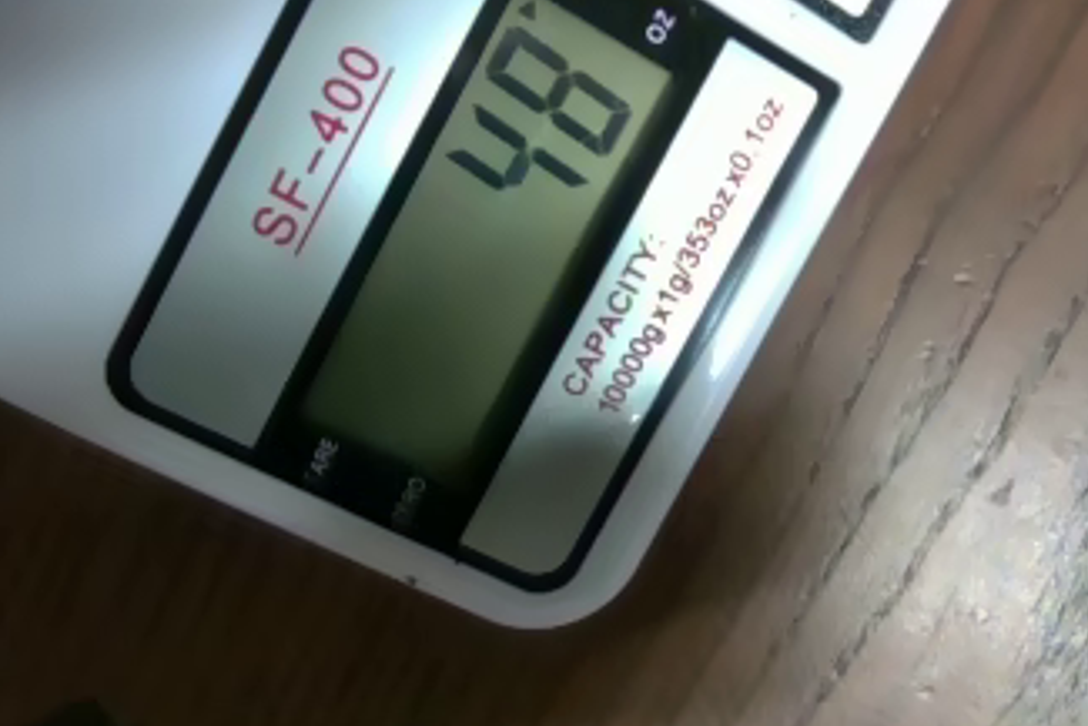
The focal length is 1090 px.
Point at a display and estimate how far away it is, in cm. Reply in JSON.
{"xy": [560, 95], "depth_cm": 12.0}
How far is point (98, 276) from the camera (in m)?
0.115
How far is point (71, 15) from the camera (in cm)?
11.0
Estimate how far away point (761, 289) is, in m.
0.129
